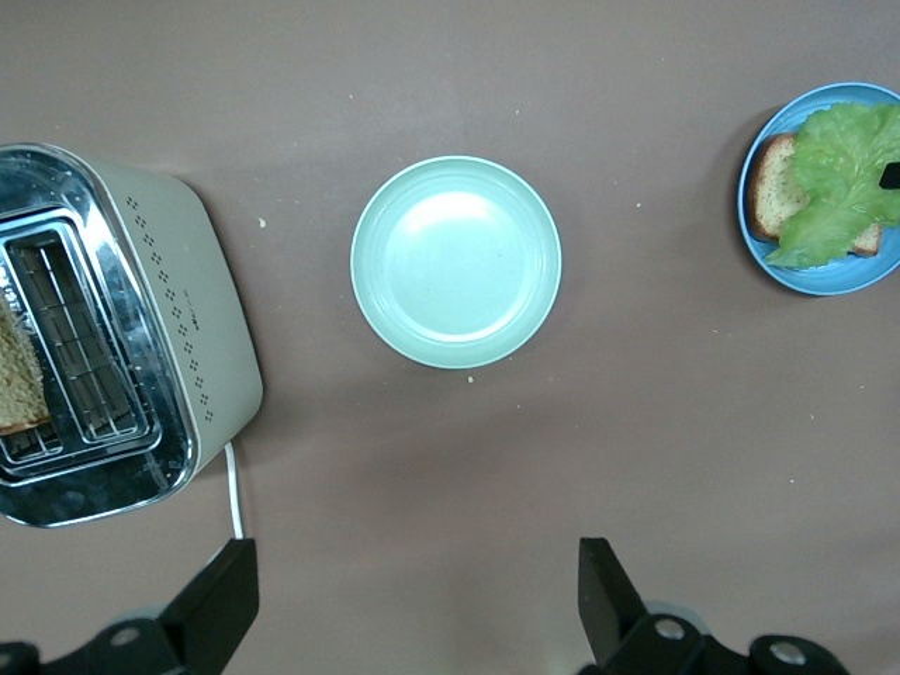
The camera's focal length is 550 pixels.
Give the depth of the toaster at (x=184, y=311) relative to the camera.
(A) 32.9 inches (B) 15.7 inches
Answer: B
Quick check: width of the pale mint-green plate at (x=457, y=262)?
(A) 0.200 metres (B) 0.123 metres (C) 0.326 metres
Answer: A
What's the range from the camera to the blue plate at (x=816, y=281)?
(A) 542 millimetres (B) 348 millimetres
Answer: A
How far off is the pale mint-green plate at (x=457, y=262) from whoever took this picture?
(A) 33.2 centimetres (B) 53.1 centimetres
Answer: B
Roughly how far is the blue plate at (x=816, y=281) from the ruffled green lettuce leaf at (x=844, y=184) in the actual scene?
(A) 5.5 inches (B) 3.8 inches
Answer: B
